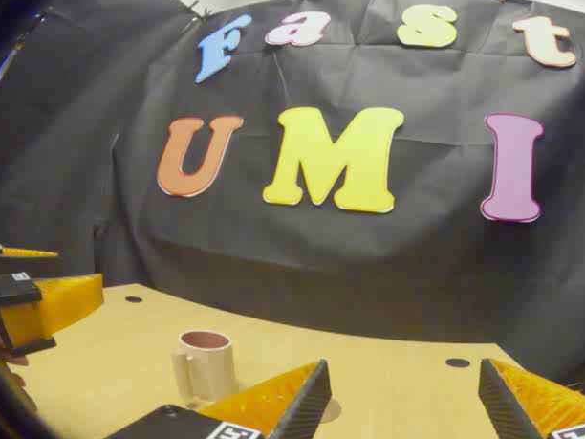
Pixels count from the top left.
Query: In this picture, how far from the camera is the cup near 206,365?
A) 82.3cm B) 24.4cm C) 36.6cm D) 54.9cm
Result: C)
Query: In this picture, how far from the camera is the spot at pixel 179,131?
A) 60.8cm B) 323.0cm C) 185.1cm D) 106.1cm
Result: D)
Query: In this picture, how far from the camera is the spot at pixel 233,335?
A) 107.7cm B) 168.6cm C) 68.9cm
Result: C)
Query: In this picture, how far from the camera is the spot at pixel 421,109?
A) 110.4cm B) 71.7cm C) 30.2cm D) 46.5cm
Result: B)
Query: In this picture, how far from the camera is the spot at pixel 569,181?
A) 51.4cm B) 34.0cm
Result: A)
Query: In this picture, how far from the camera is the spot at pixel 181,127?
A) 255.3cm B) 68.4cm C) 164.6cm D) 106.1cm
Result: D)
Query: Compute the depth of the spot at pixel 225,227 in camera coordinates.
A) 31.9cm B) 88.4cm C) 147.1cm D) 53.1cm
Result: B)
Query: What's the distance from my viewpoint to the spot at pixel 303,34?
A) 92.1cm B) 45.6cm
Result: A)
